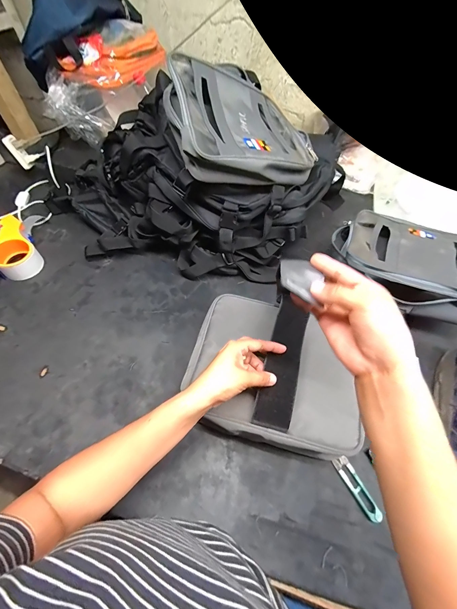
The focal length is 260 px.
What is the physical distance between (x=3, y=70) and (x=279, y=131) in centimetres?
100.2

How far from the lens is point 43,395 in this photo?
0.44 m

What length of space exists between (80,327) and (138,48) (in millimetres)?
809

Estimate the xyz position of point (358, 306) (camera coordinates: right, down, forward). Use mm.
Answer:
(111, 1, 223)

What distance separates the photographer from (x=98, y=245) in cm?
59.8

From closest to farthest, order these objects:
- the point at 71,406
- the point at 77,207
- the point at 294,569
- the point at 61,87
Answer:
the point at 294,569
the point at 71,406
the point at 77,207
the point at 61,87

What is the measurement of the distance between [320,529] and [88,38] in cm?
119.2

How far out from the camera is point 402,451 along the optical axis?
0.675 feet

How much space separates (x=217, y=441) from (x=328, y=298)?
30.4cm

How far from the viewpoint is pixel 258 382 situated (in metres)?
0.34

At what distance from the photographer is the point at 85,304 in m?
0.55

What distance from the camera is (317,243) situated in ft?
2.19

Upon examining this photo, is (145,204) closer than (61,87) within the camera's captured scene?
Yes

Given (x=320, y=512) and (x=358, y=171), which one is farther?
(x=358, y=171)

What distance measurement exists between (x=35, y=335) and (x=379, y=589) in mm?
665

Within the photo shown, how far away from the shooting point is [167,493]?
0.38 m

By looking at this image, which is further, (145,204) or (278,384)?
(145,204)

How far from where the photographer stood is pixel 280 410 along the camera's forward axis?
0.35 m

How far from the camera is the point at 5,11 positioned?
100.6cm

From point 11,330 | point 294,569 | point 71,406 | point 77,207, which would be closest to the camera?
point 294,569

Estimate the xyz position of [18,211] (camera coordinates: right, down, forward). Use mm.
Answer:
(-555, -246, 692)

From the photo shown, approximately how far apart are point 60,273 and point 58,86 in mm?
550

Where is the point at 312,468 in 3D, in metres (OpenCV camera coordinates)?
(0.128, 0.250, 0.399)
